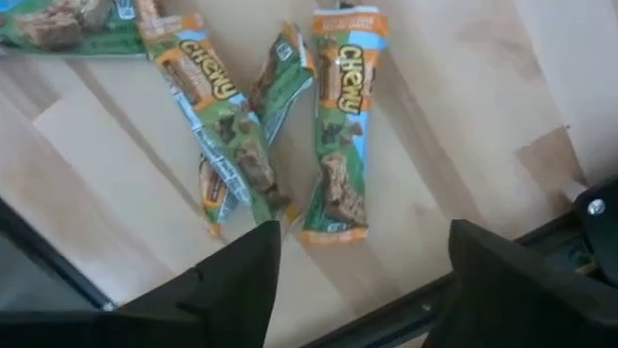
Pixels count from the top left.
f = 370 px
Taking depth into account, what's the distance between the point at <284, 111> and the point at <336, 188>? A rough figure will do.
It comes to 5cm.
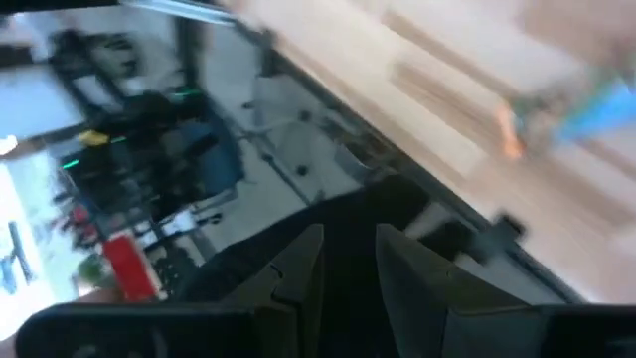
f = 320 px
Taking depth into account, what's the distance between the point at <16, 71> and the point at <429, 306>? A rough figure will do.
It comes to 407cm.
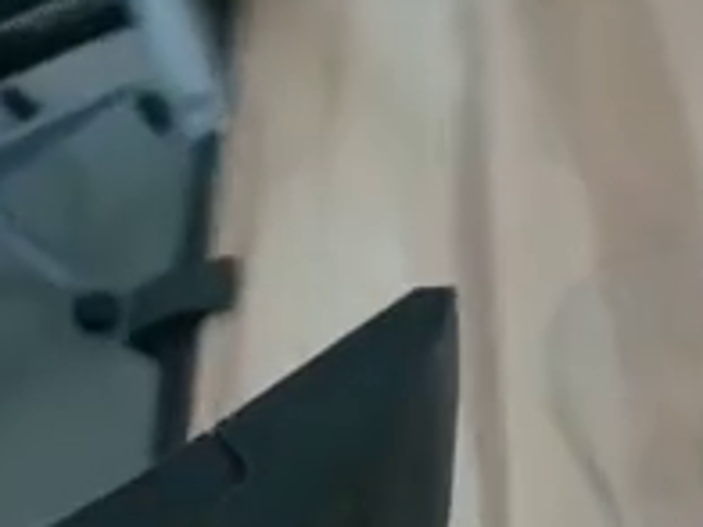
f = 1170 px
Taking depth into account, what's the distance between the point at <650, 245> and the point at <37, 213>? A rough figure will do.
It comes to 35cm.
